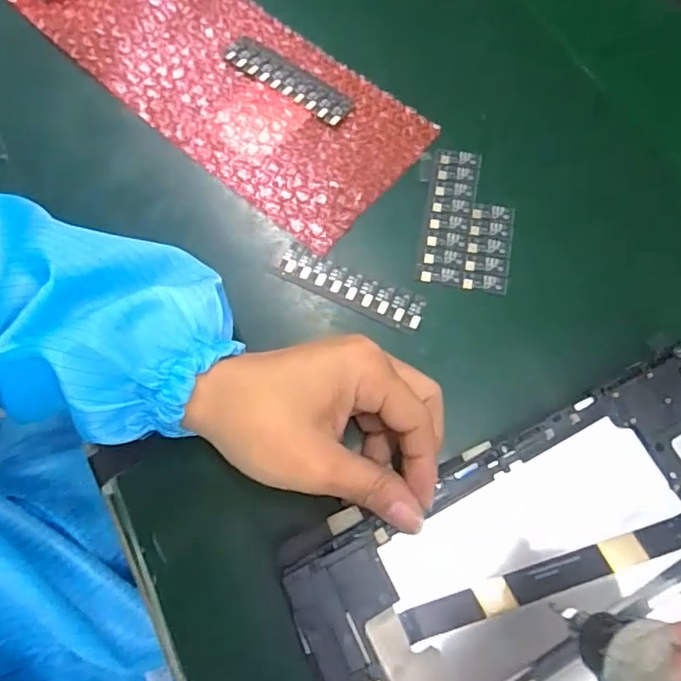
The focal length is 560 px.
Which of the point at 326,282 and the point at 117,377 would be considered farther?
the point at 326,282

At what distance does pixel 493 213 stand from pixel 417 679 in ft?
0.810

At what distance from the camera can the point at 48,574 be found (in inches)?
12.24

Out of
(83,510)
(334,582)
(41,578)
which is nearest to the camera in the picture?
(334,582)

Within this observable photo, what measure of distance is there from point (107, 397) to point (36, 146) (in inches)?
8.86

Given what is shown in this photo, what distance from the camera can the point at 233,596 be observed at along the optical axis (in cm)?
31.8

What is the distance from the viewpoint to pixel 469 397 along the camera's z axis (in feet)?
1.095

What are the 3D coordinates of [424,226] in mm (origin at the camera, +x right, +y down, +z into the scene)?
(52, -70, 333)

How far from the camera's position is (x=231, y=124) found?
358 mm

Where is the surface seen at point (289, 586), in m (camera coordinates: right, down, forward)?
(-0.022, 0.109, 0.257)

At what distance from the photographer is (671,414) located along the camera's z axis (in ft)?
0.886

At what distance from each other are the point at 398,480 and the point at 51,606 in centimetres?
20.0

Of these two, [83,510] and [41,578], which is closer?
[41,578]

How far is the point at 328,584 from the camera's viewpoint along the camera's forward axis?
256 millimetres

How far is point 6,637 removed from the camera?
297 millimetres

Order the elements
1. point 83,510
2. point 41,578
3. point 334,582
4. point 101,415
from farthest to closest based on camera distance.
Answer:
1. point 83,510
2. point 41,578
3. point 334,582
4. point 101,415

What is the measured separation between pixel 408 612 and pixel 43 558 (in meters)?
0.196

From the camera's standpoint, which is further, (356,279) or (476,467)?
(356,279)

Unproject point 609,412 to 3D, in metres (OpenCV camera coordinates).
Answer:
(0.134, 0.035, 0.273)

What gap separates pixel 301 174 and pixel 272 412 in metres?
0.175

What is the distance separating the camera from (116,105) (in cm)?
36.8

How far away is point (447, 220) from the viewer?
1.098 feet

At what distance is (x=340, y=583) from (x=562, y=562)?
0.101 meters
